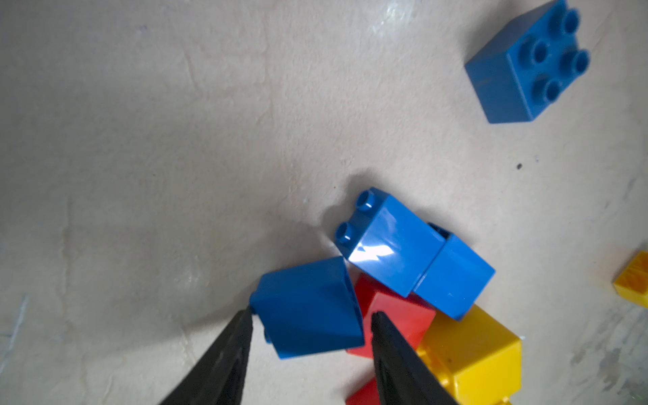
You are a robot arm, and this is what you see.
Input: In the unaltered camera image, is the tall blue brick at 532,61 to the left or right of the gripper?
Output: Right.
Input: Working right-to-left across the frame, which of the tall blue brick at 532,61 and the red lego at 410,314 gets handled last, the red lego at 410,314 or the tall blue brick at 532,61?
Output: The red lego.
Input: Is 'go left' good advice for getting the gripper to the red lego at 410,314, judging by the camera view?
Output: No.
